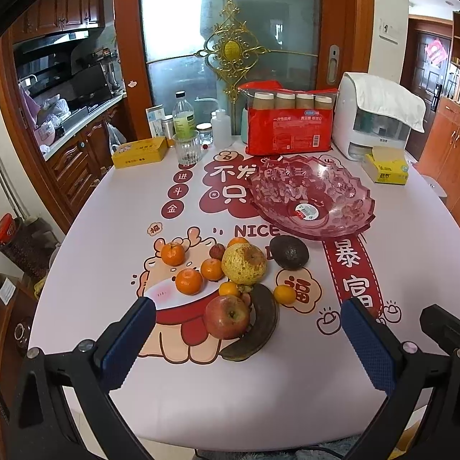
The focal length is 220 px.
(1) Which one is less deep in the scene, the dark avocado seen at x=289, y=251 or the red apple seen at x=226, y=318?
Solution: The red apple
(2) Teleop here, how wide is the dark avocado seen at x=289, y=251 so I can set the jaws? Give it in cm.
Solution: Approx. 7.1 centimetres
(3) Width of the red apple seen at x=226, y=318 greater than 3.4 centimetres? Yes or no?
Solution: Yes
(4) please estimate depth for the yellow box seen at x=146, y=151
Give it in cm.
Solution: Approx. 62.2 centimetres
